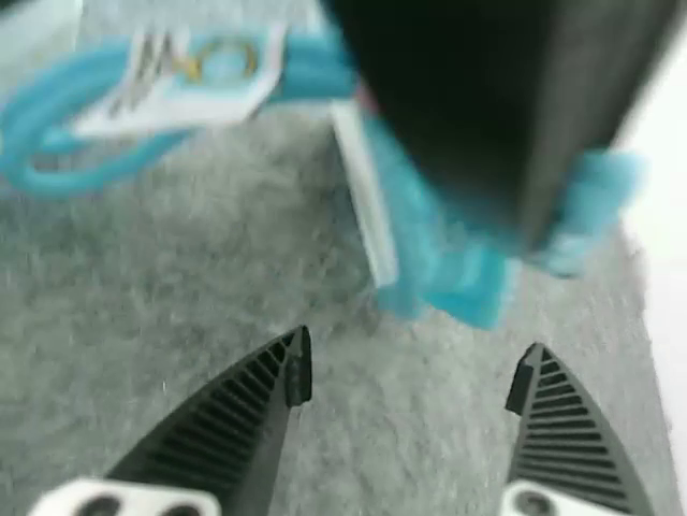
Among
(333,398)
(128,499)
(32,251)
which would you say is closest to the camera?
(128,499)

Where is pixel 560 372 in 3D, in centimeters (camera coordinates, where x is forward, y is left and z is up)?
(11.2, -4.8, -2.6)

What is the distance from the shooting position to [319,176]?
27.1cm

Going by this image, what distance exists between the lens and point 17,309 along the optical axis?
0.186 meters

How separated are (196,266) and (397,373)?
0.406ft

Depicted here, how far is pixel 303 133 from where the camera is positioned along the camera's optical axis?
0.892 ft

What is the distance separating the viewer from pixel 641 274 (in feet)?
1.404

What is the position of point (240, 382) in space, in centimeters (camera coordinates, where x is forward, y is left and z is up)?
(10.5, 2.4, -2.7)

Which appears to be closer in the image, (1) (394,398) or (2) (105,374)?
(2) (105,374)

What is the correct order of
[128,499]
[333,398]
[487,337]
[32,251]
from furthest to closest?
1. [487,337]
2. [333,398]
3. [32,251]
4. [128,499]

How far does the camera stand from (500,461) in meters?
0.297

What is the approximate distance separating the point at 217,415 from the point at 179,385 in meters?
0.129

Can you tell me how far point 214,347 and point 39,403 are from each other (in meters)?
0.069

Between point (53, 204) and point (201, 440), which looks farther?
point (53, 204)

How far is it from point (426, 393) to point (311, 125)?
167 millimetres

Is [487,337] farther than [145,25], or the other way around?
[487,337]

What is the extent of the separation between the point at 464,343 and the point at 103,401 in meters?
0.201

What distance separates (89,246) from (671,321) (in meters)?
0.438

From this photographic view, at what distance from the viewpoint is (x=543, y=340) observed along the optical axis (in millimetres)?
342

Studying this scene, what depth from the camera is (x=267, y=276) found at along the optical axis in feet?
0.795

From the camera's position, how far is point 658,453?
0.391 metres

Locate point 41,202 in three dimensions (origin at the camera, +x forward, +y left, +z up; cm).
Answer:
(19.8, 12.7, 2.3)

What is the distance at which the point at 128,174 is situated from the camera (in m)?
0.218
